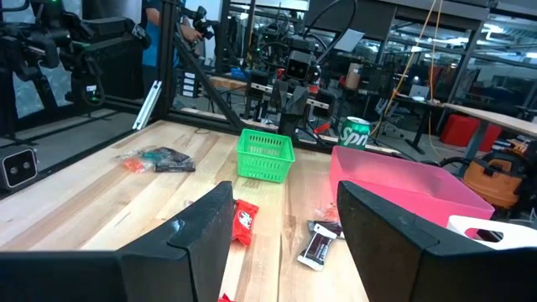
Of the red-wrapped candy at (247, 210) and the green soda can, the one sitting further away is the green soda can.
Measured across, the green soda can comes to 58 mm.
